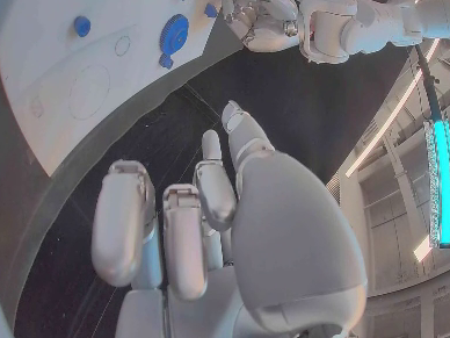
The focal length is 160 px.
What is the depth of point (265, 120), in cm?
108.6
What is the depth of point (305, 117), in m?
1.067
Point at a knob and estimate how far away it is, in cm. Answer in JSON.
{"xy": [174, 35], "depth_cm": 19.9}
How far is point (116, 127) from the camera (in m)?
0.222
